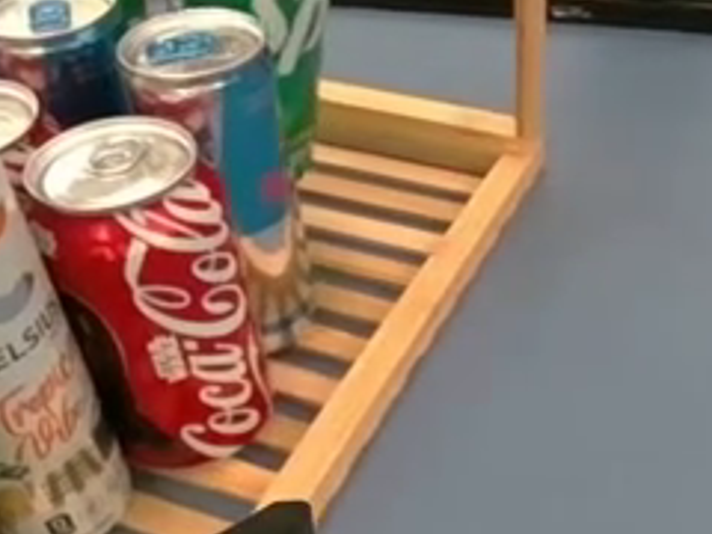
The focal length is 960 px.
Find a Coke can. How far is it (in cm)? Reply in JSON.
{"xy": [132, 229], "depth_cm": 30.0}
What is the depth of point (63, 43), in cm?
34.9
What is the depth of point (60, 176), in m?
0.309
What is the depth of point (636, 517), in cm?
36.6
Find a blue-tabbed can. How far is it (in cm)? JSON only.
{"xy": [54, 16], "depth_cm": 35.6}
